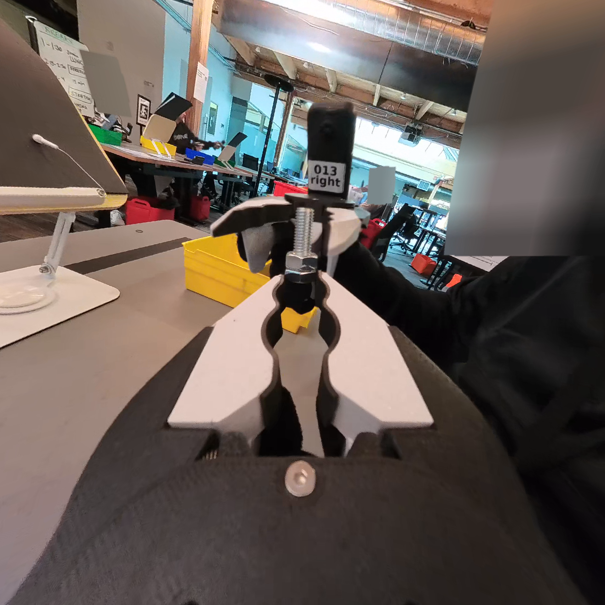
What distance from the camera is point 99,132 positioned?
1989 millimetres

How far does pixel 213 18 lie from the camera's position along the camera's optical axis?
13.741 ft

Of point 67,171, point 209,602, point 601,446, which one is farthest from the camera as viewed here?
point 67,171

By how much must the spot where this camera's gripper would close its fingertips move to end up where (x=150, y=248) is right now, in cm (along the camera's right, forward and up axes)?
(-40.9, 52.9, 12.9)

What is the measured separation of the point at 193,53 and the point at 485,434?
5.274 m

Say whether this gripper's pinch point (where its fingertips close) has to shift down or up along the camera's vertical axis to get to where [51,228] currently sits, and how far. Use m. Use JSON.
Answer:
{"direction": "up", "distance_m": 0.592}

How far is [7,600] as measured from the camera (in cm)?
16.5

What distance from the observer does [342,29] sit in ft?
11.038

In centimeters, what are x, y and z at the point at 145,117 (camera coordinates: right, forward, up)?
(-193.0, 312.5, 227.5)

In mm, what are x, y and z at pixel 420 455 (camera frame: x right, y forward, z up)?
(26, 56, -34)

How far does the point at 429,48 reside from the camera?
2899 millimetres

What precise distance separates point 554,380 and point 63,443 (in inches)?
17.96

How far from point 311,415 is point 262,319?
311 millimetres

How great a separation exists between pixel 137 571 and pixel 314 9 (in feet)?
14.801

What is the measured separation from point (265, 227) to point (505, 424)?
11.03 inches

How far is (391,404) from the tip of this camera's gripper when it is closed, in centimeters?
9.7

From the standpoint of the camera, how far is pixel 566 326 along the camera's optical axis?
0.230 m

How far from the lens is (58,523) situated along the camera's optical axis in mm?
202

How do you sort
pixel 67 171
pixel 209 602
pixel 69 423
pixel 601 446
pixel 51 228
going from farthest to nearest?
pixel 51 228 → pixel 67 171 → pixel 69 423 → pixel 601 446 → pixel 209 602

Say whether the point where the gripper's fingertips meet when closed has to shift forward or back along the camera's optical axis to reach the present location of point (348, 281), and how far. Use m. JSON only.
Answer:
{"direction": "forward", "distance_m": 0.196}

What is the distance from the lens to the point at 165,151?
2.532m

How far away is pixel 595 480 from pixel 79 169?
2.151 feet

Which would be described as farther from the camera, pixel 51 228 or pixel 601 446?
pixel 51 228

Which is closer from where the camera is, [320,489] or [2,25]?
[320,489]

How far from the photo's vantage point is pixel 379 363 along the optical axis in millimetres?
79

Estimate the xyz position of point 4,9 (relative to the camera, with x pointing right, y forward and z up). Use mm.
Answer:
(-4949, 4216, 4860)
